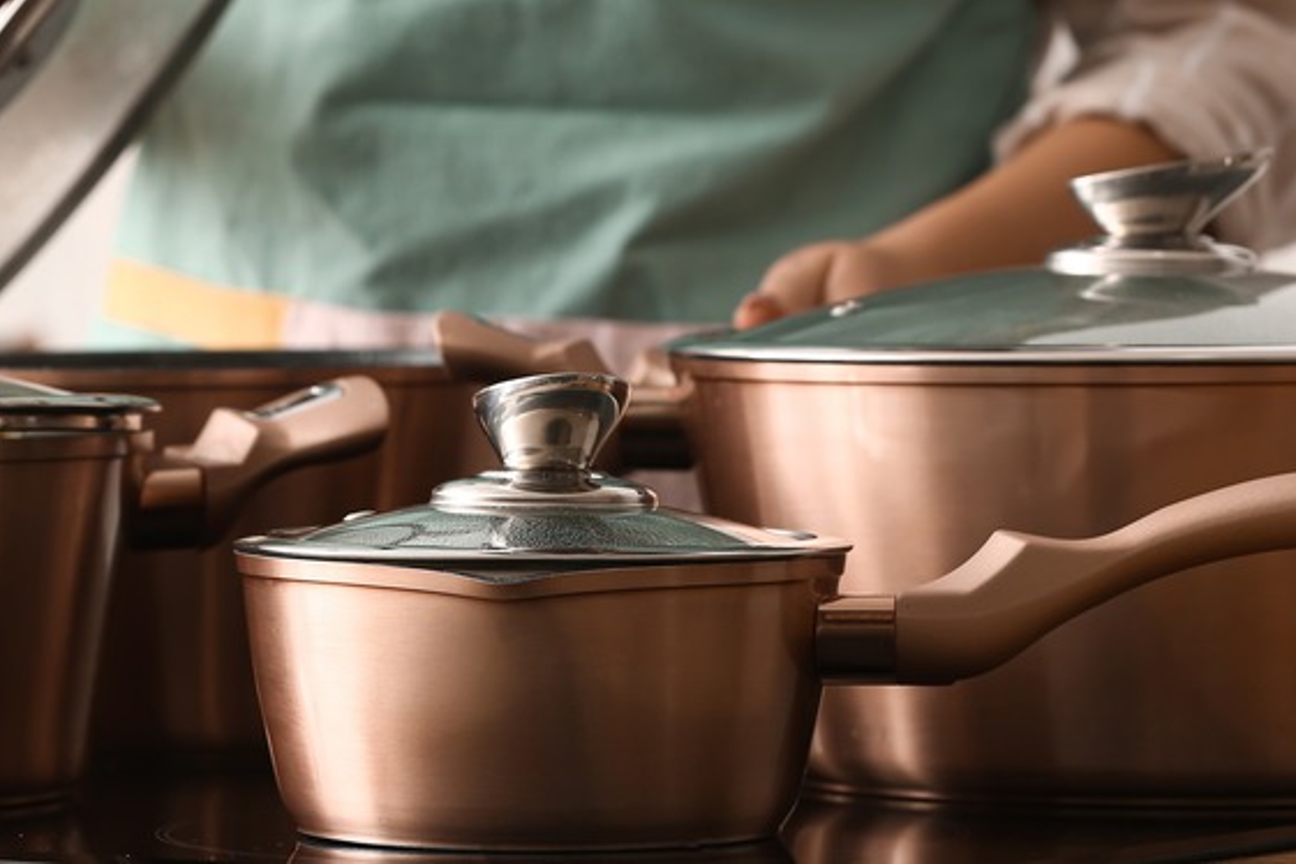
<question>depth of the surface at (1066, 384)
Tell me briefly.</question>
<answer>Close to 98.0 centimetres.</answer>
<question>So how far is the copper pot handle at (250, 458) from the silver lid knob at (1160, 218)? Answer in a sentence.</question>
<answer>The distance is about 28.2 centimetres.</answer>
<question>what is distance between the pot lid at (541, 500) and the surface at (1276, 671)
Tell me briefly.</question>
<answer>About 23.0 centimetres apart.</answer>
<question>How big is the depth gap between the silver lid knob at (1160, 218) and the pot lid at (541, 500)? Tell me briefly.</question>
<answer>About 15.2 centimetres.</answer>
